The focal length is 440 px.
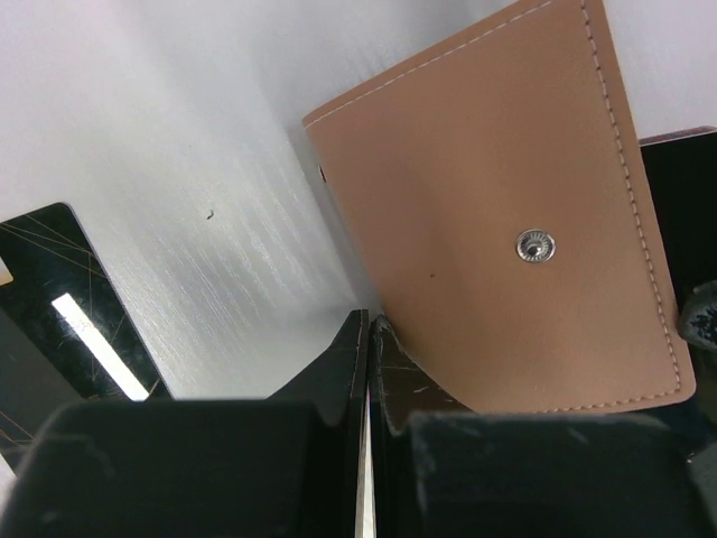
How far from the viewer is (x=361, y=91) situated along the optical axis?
0.359 ft

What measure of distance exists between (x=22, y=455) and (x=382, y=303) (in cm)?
12.5

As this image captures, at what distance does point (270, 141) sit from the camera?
13.4 cm

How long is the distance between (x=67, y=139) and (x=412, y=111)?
3.85 inches

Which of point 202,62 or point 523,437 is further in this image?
point 202,62

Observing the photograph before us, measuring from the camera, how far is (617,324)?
10.8 centimetres

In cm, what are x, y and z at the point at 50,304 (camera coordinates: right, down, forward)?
(-9.5, 1.0, 13.1)

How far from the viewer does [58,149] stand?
0.12 meters

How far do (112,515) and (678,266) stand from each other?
11.6 cm

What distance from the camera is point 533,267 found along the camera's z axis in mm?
110

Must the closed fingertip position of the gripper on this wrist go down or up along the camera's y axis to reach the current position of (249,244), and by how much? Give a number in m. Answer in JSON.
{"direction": "up", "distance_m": 0.027}

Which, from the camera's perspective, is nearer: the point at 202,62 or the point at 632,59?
the point at 202,62

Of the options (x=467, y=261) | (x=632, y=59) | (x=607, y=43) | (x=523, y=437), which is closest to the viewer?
(x=523, y=437)

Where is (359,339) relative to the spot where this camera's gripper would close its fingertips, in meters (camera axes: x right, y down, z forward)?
(-0.002, -0.001, -0.032)

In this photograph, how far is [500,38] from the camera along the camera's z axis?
0.09 m

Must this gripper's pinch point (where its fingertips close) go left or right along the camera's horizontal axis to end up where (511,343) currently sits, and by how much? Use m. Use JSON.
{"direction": "right", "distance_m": 0.039}

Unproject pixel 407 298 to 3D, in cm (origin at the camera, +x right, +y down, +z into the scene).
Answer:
(1.3, 0.8, 12.8)

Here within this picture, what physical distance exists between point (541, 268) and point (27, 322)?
0.488 ft

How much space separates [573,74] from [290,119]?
0.260ft

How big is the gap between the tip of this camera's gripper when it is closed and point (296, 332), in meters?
0.02

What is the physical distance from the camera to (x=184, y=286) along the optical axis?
0.14 m

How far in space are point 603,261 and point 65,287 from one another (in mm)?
150

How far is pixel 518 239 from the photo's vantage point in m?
0.11

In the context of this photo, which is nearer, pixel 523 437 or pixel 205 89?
pixel 523 437

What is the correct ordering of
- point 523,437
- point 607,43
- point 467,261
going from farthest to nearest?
point 467,261 → point 607,43 → point 523,437

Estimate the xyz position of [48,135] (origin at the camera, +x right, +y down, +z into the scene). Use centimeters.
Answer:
(-8.9, -3.8, 12.2)

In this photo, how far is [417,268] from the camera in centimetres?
12.2
